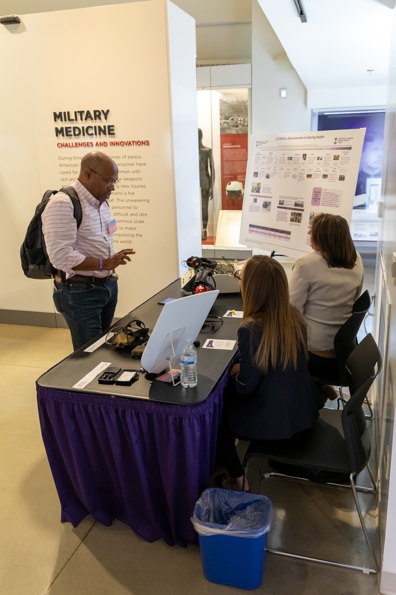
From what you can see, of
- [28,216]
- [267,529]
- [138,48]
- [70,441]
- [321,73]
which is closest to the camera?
[267,529]

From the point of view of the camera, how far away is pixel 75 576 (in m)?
2.12

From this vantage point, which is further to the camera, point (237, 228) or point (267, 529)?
point (237, 228)

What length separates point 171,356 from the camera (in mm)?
2176

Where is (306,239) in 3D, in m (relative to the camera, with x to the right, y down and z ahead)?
(0.87, -0.47, 3.75)

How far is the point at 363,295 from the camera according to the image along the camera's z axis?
9.04 ft

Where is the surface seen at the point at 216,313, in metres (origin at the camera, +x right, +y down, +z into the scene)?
(0.12, 0.10, 3.01)

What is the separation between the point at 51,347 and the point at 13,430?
1.38m

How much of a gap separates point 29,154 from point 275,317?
361 cm

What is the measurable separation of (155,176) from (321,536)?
316cm

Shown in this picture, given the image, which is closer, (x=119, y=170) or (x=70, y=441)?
(x=70, y=441)

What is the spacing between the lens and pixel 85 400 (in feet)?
6.85

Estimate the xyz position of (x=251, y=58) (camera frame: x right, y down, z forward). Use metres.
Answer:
(0.81, -3.56, 6.94)

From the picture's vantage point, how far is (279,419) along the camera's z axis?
2.06 metres

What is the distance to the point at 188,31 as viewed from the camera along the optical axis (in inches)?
172

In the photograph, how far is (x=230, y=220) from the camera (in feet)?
24.6

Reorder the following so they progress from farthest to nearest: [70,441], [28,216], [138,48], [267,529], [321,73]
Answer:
[321,73] > [28,216] > [138,48] > [70,441] > [267,529]

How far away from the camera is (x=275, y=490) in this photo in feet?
8.37

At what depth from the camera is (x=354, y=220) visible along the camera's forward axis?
28.4 ft

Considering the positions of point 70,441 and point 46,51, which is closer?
point 70,441

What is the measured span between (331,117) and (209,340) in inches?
283

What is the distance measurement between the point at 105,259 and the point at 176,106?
6.20 feet

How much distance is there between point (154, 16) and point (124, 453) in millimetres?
3532
